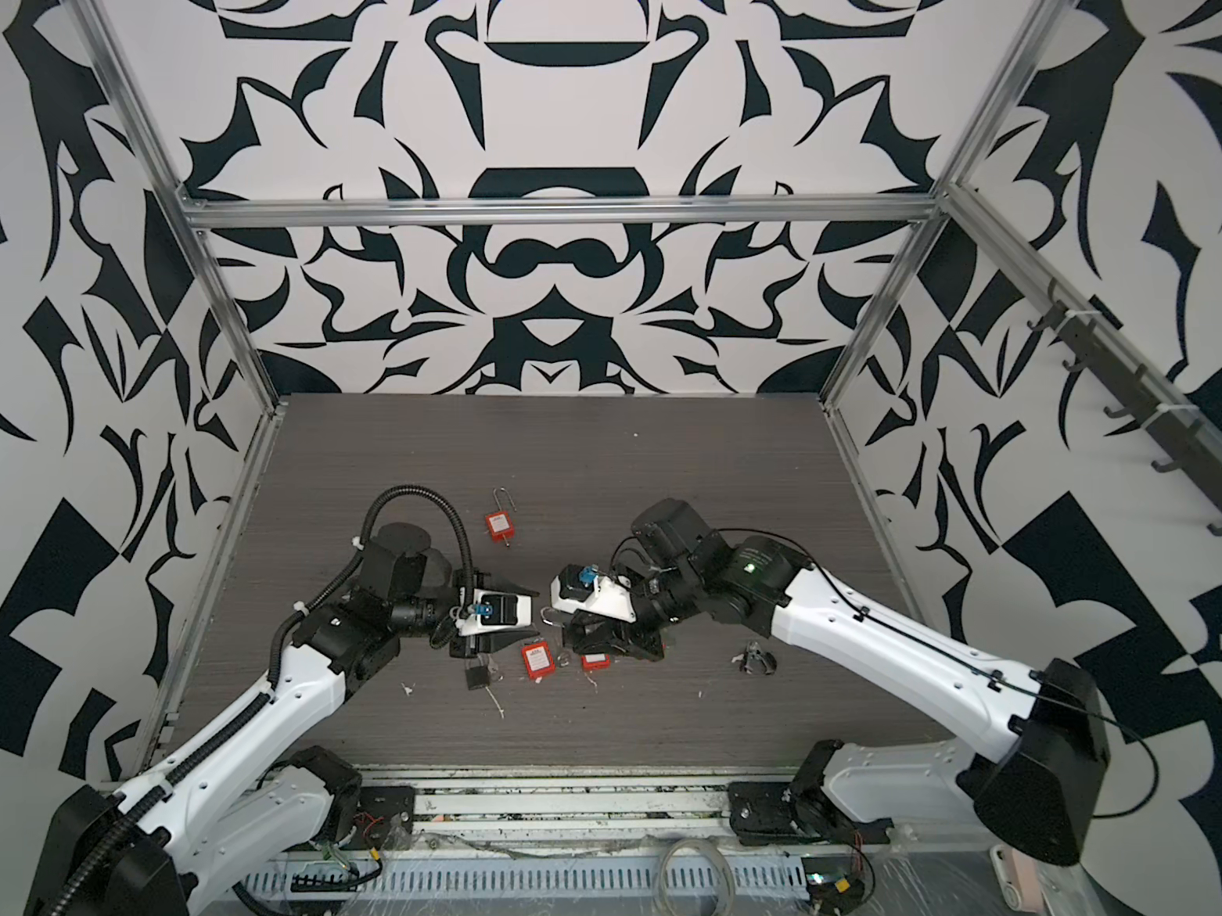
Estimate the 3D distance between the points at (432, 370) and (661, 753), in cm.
82.2
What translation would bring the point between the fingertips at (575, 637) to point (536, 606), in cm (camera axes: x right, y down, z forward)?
-5.0, -6.4, -10.3
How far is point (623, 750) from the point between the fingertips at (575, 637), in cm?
21.1
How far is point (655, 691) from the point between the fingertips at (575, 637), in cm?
22.0
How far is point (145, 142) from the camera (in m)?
0.86
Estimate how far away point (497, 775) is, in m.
0.81
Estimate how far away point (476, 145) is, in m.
0.90
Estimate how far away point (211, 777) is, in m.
0.45
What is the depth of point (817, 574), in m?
0.53
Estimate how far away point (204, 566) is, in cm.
105.1
